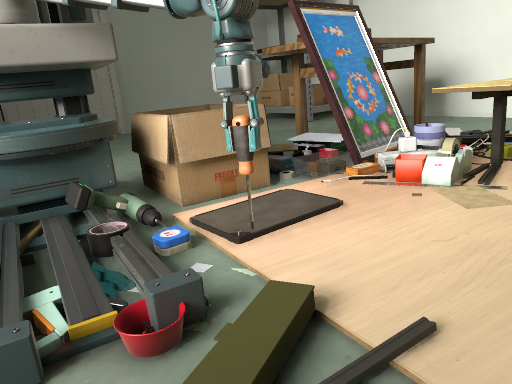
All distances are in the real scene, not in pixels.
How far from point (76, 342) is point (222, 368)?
217 millimetres

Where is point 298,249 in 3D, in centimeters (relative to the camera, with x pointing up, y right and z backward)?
(-10.1, 7.5, -71.7)

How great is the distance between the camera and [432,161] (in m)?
1.03

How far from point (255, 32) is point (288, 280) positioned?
3.57 m

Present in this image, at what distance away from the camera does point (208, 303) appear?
0.58m

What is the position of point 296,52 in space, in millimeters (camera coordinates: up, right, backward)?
(578, 168, -1686)

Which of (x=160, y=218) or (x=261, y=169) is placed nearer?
(x=160, y=218)

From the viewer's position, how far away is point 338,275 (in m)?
0.61

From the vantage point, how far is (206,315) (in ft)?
1.78

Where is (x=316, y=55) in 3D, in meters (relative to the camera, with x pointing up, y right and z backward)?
(0.449, 0.199, -1.339)

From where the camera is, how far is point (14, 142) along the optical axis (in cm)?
86.2

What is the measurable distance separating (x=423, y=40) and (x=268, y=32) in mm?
2207

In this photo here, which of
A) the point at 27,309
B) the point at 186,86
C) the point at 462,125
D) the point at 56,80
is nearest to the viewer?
the point at 27,309

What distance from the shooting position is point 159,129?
107.3cm

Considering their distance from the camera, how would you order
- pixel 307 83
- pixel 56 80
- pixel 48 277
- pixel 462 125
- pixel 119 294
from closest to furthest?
pixel 119 294, pixel 48 277, pixel 56 80, pixel 462 125, pixel 307 83

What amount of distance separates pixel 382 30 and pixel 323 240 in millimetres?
2400

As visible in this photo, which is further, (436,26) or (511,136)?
(436,26)

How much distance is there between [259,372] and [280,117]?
317.3 centimetres

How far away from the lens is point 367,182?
110.6 centimetres

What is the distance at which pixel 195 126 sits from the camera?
3.422ft

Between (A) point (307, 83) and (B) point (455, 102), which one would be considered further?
(A) point (307, 83)

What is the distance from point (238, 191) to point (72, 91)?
53.1 cm

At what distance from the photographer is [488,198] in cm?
88.4
